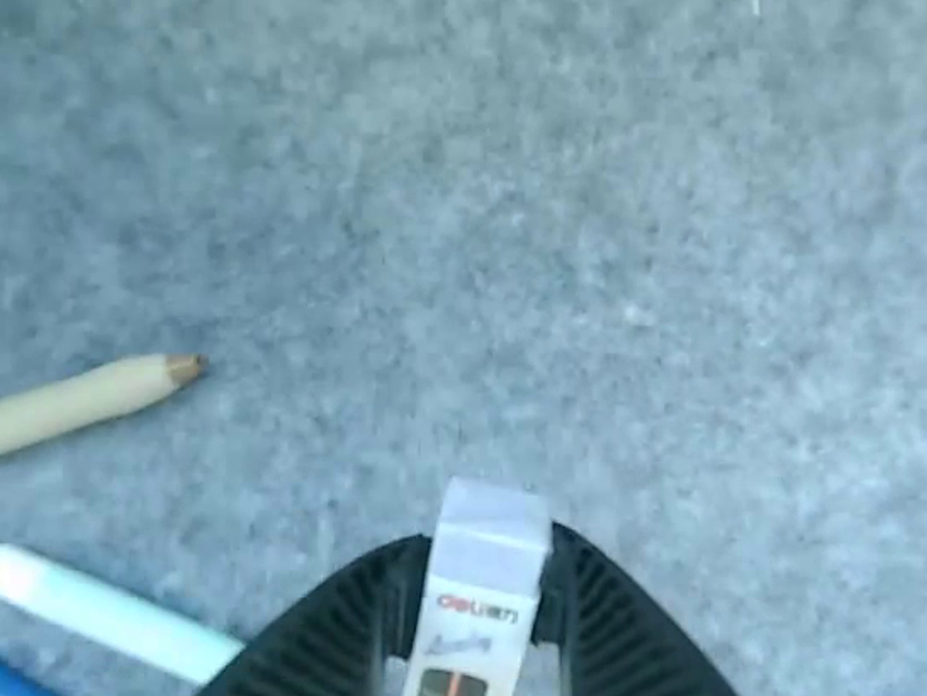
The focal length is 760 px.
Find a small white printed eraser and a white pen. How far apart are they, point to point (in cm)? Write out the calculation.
Small white printed eraser: pixel (466, 656), depth ≈ 11.4 cm
White pen: pixel (107, 617), depth ≈ 17.3 cm
Difference in the image plane ≈ 8.5 cm
Depth difference = 17.3 − 11.4 = 5.9 cm
Distance = √(difference in the image plane² + depth difference²) = √(8.5² + 5.9²) = 10.3 cm
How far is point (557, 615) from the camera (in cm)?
11.1
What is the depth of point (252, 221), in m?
0.153
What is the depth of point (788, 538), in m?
0.165
